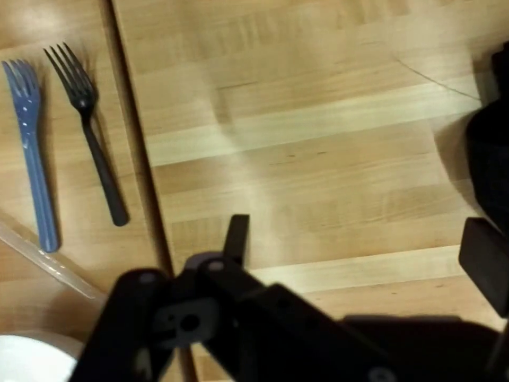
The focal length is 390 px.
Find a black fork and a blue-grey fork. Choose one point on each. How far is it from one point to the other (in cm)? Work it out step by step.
Black fork: pixel (75, 78), depth ≈ 32.7 cm
Blue-grey fork: pixel (23, 83), depth ≈ 33.2 cm
Gap across the image ≈ 4.7 cm
Depth gap = 33.2 − 32.7 = 0.5 cm
Total distance = √(gap across the image² + depth gap²) = √(4.7² + 0.5²) = 4.7 cm
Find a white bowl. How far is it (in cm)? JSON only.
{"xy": [0, 358], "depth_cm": 34.6}
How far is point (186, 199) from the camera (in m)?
0.340
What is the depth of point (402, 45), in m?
0.294
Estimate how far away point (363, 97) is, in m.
0.305
